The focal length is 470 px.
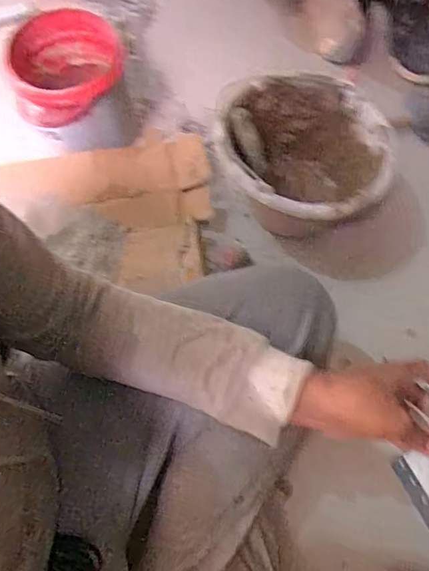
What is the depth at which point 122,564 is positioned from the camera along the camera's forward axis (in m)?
0.467

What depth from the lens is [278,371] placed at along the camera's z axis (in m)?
0.428

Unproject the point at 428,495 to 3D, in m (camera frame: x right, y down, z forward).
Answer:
(0.197, 0.193, 0.430)

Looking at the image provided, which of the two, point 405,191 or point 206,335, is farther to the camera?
point 405,191

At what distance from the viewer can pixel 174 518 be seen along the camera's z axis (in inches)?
19.70

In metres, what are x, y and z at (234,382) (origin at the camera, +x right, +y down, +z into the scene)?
(0.018, 0.090, 0.438)

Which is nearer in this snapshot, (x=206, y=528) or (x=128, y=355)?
(x=128, y=355)

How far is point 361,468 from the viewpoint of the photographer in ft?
2.177

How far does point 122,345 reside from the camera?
1.462 ft

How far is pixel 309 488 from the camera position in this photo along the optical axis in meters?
0.675

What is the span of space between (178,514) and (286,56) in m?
0.903

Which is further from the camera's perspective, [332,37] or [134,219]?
[332,37]

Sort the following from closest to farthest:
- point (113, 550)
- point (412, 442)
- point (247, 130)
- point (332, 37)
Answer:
1. point (412, 442)
2. point (113, 550)
3. point (247, 130)
4. point (332, 37)

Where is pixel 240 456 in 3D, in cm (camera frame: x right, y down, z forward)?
(3.0, 19.5, 53.1)

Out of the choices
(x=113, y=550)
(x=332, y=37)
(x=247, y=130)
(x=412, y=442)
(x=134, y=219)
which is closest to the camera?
(x=412, y=442)

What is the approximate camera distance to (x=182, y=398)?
46.7 cm

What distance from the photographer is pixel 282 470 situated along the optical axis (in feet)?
1.792

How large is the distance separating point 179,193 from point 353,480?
51.8cm

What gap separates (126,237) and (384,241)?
1.515ft

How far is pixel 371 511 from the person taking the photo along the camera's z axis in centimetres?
65.0

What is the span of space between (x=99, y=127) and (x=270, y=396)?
23.28 inches

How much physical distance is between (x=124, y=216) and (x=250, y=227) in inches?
8.32

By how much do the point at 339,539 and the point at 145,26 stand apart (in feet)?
3.244
